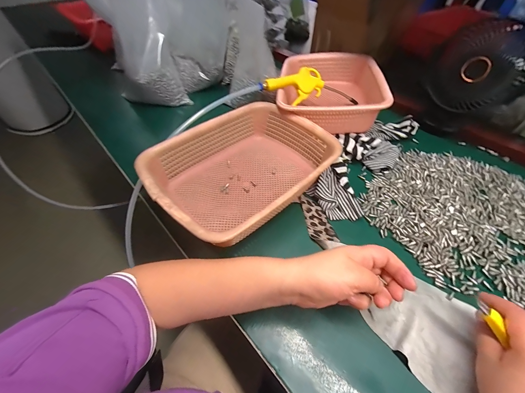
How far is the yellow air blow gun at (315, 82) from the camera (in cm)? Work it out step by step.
Edge pixels: (262, 83), (358, 103)
True size ≈ 21.5 cm
Size in pixels = √((358 − 262)² + (103 − 83)²) = 98 px
Focal length ≈ 230 px
Distance from the camera = focal length × true size / size in pixels = 230 × 21.5 / 98 = 50.5 cm
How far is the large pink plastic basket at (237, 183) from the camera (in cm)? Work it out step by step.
Edge pixels: (166, 212), (307, 119)
True size ≈ 29.0 cm
Size in pixels = √((307 − 166)² + (212 − 119)²) = 169 px
Distance from the camera = focal length × true size / size in pixels = 230 × 29.0 / 169 = 39.5 cm
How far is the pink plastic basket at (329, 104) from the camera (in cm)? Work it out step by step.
Edge pixels: (276, 94), (392, 95)
True size ≈ 26.6 cm
Size in pixels = √((392 − 276)² + (95 − 94)²) = 116 px
Distance from the camera = focal length × true size / size in pixels = 230 × 26.6 / 116 = 52.7 cm
